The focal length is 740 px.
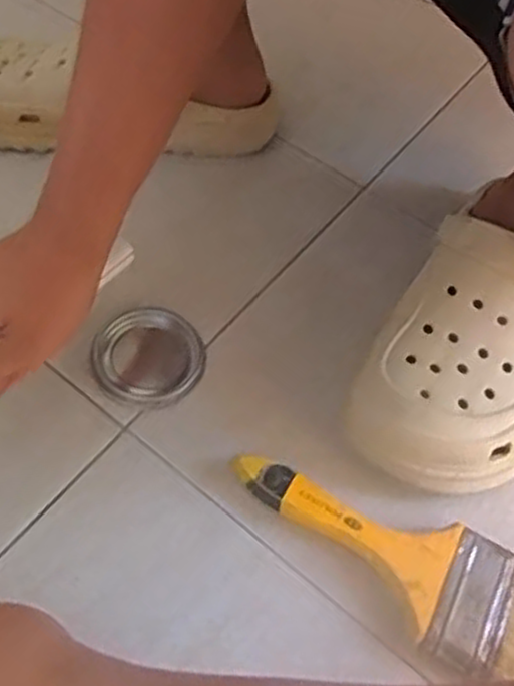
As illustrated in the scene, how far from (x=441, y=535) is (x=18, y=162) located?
0.43 meters

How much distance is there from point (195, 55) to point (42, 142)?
25.7 centimetres

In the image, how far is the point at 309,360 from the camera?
52.4 cm

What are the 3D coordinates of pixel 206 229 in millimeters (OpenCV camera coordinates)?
(-41, -93, 583)

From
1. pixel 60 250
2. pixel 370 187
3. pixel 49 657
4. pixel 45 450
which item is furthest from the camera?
pixel 370 187

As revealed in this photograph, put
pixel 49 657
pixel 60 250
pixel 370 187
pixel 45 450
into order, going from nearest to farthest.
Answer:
pixel 49 657
pixel 60 250
pixel 45 450
pixel 370 187

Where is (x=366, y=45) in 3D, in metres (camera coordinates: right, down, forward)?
(0.112, -0.311, 0.749)

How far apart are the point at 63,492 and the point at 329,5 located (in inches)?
23.38

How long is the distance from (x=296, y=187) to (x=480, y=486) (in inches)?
11.10

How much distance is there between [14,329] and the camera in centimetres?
37.8

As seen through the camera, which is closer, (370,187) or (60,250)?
(60,250)

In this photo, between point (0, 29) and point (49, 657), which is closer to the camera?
point (49, 657)

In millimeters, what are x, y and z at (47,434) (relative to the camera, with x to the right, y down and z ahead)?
(-133, 56, 464)

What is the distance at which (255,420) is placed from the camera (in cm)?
49.3

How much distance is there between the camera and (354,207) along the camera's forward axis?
2.014 feet

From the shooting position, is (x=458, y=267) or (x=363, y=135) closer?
(x=458, y=267)

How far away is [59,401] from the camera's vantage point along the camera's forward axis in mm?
476

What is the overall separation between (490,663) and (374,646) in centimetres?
5.9

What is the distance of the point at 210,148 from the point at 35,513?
326 millimetres

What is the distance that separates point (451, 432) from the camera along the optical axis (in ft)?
1.48

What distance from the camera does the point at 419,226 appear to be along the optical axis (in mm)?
603

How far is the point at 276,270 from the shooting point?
56.7cm

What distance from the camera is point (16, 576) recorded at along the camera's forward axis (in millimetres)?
420
